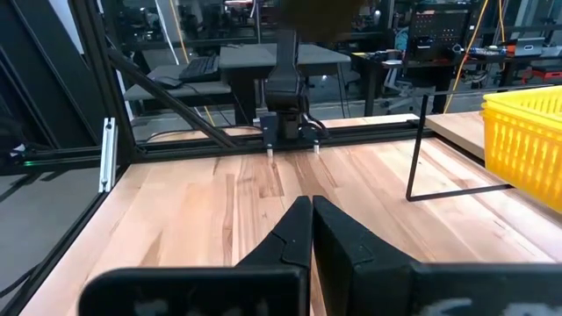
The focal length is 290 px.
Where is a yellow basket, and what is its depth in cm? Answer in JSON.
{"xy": [522, 115], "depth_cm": 22.4}
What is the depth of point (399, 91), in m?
3.20
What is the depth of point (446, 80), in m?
2.55
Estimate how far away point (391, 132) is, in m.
0.70
